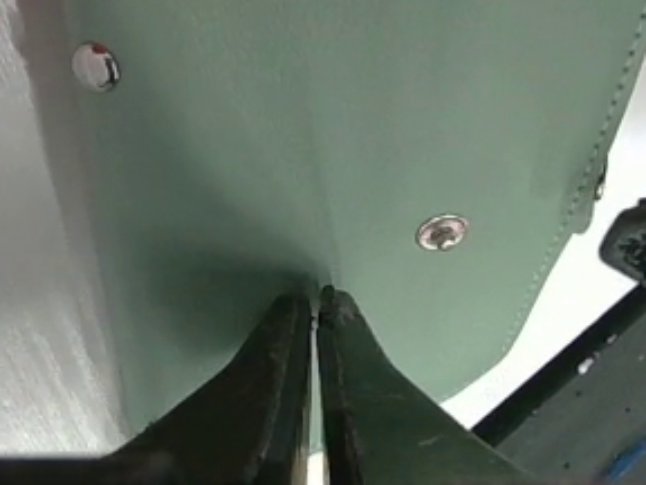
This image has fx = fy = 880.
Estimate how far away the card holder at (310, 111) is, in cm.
13.3
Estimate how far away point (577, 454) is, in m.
0.277
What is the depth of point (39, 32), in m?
0.119
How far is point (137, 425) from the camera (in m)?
0.156
